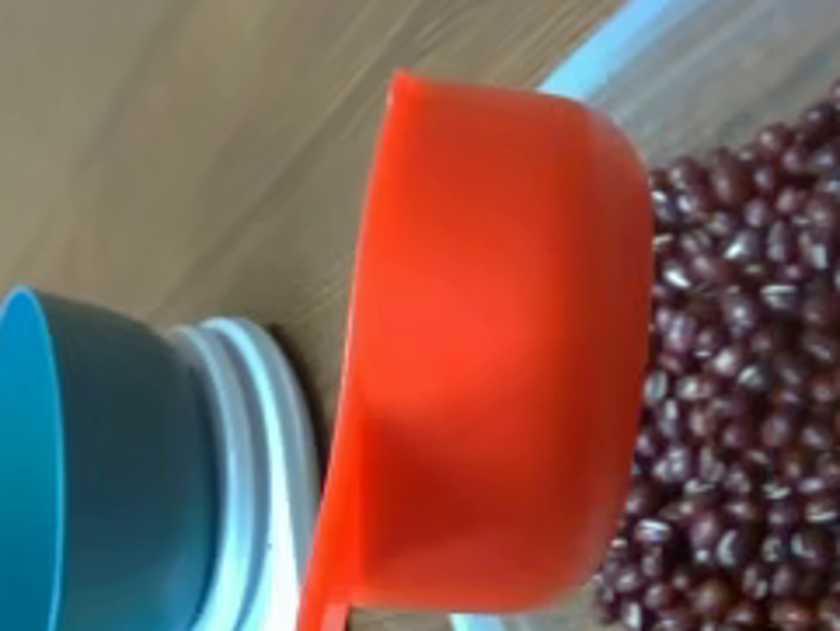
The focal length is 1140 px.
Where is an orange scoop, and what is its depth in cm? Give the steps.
Pixel: (503, 287)
Opposite edges: (341, 421), (626, 467)
Size in the image = √((626 - 341)² + (467 - 421)²) = 289 px
Actual size ≈ 2.9 cm
Distance = focal length × actual size / size in the image = 1140 × 2.9 / 289 = 11.4 cm
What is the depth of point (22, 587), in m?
0.508
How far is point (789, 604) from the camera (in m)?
0.190
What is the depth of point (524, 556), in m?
0.112
